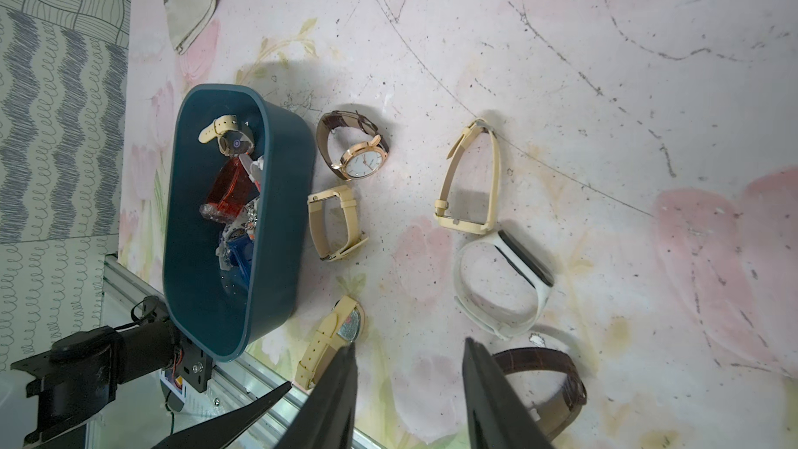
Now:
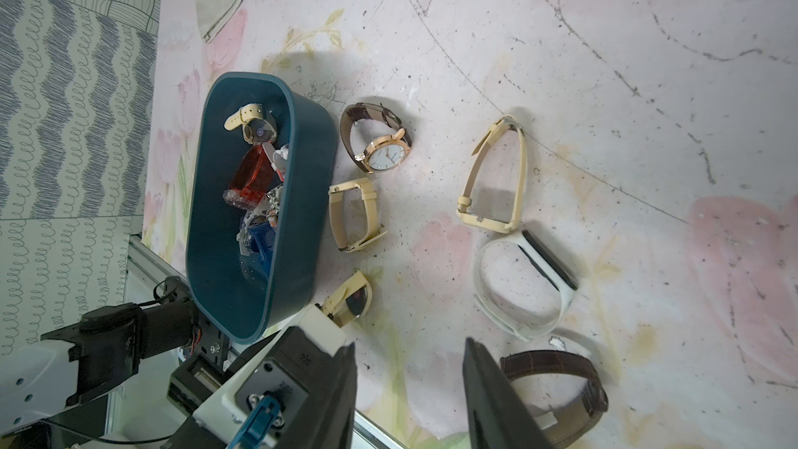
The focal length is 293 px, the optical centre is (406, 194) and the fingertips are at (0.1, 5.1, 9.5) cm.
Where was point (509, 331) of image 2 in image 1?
[490, 331]
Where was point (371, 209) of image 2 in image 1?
[351, 217]
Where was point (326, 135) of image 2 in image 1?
[304, 144]
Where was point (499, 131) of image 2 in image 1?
[472, 134]
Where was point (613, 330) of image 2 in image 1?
[588, 324]
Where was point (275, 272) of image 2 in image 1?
[254, 285]
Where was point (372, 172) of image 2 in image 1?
[351, 179]
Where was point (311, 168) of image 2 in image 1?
[289, 178]
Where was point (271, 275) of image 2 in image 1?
[250, 289]
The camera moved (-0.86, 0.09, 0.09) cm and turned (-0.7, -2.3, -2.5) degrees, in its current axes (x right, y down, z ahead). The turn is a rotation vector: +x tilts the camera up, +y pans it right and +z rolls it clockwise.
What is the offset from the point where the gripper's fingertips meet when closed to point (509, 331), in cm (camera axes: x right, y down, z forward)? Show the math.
Same point in image 1: (490, 331)
Lens distortion: small
Corrected for the turn = (490, 331) rotated by (0.7, 2.3, 2.5) degrees = (496, 332)
Parallax in x = 496 - 509 = -13 px
Pixels from centre = 496 - 406 = 90 px
Depth = (focal length * move right - pixels from centre * move ahead) / parallax = (293 * (-0.86) - 90 * 0.09) / (-13) = (-251.98 - 8.1) / (-13) = -260.08 / (-13) = 20.0 cm
Right of the camera: about 7.1 cm
Down from the camera: about 8.7 cm
From the fingertips = (right, down, depth) - fingertips = (7.1, 8.7, 20.0) - (0.1, 5.1, 9.5) = (7.0, 3.6, 10.5) cm
Would closing now pinch that exact spot? no
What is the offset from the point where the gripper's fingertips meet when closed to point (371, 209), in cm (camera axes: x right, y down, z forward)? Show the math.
Same point in image 1: (351, 217)
Lens distortion: small, but non-square pixels can throw off triangulation
Depth by eye: about 27.0 cm
Right of the camera = (x - centre x) * depth / focal length = (371 - 406) * 27.0 / 293 = -3.2 cm
Down from the camera = (y - centre y) * depth / focal length = (209 - 194) * 27.0 / 293 = 1.4 cm
From the fingertips = (right, down, depth) - fingertips = (-3.2, 1.4, 27.0) - (0.1, 5.1, 9.5) = (-3.3, -3.7, 17.5) cm
Would closing now pinch that exact spot? no
